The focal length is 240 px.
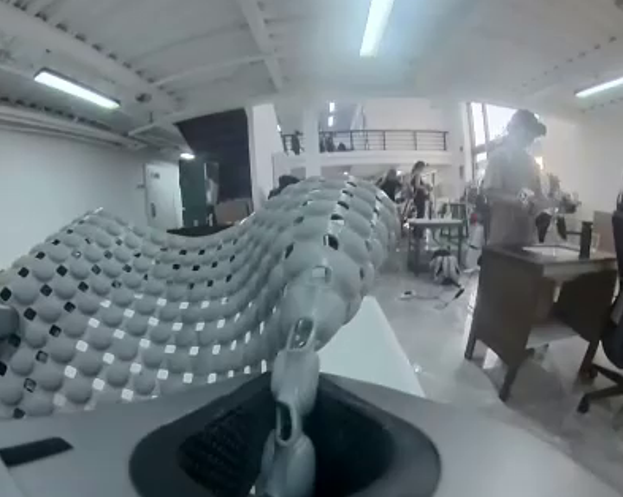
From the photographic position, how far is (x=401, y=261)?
153.45 inches

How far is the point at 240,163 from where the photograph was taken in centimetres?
417.1

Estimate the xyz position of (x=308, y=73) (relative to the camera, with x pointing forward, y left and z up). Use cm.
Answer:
(291.1, 1.2, 241.9)

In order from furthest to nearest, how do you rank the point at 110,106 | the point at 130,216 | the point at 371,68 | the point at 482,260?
the point at 130,216
the point at 371,68
the point at 110,106
the point at 482,260

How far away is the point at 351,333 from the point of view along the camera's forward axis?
860 millimetres

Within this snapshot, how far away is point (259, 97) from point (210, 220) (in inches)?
78.75

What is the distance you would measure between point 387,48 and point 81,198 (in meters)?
4.91

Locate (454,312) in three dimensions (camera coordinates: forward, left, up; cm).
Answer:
(213.9, -140.2, -61.6)

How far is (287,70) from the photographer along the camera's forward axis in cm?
279.9

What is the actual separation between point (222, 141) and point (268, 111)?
1177 mm

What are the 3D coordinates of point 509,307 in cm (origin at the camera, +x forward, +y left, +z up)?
(105.6, -104.5, -30.2)

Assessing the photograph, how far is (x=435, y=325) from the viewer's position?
1938 millimetres

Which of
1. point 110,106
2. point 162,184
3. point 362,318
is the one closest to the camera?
point 362,318

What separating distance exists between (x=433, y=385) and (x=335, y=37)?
3.29 metres

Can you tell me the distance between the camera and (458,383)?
1.19 m

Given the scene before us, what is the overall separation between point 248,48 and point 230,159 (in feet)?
7.14

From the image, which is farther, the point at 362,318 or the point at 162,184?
the point at 162,184

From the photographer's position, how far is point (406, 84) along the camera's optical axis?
3062 millimetres

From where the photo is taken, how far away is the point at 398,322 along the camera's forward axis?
2054mm

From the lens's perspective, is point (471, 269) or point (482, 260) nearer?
point (482, 260)

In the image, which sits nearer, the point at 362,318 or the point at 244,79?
the point at 362,318

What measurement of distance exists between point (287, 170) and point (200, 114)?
2235 mm

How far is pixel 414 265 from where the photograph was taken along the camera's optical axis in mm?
3389
